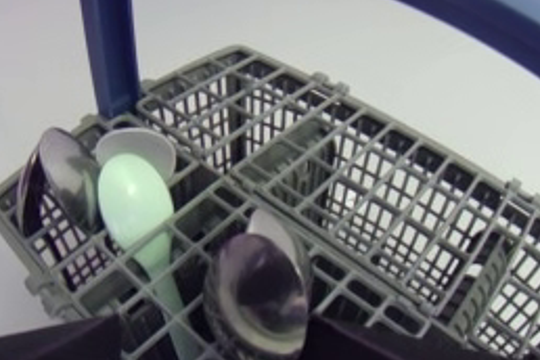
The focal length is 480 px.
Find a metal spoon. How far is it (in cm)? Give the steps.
Location: (68, 162)
Opposite edges: (56, 128), (93, 230)
Size in pixels = √((93 - 56)² + (230 - 128)²) = 109 px
Actual size ≈ 3.6 cm
Depth = focal length × actual size / size in pixels = 480 × 3.6 / 109 = 15.9 cm
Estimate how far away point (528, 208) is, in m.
0.155
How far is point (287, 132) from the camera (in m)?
0.186
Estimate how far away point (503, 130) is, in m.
0.365
